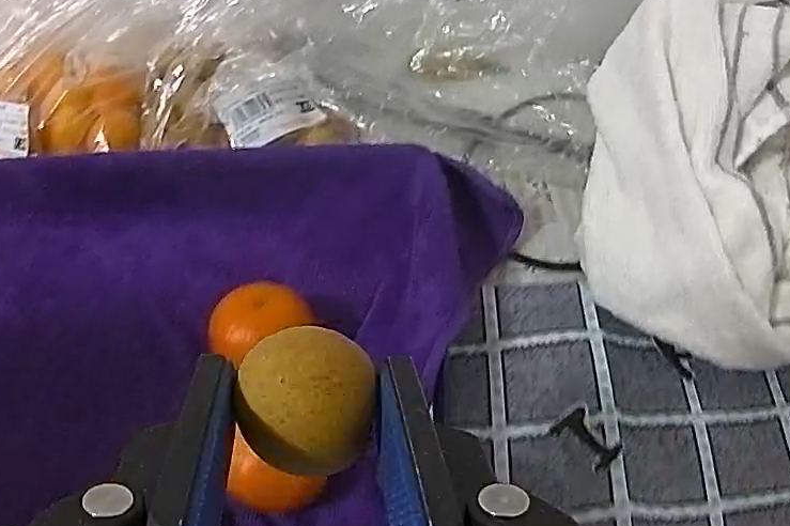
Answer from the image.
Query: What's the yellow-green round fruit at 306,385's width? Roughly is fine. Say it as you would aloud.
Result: One inch
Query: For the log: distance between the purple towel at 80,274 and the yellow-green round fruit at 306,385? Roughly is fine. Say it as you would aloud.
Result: Nine inches
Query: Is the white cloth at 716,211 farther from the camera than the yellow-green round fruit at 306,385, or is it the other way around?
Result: The white cloth
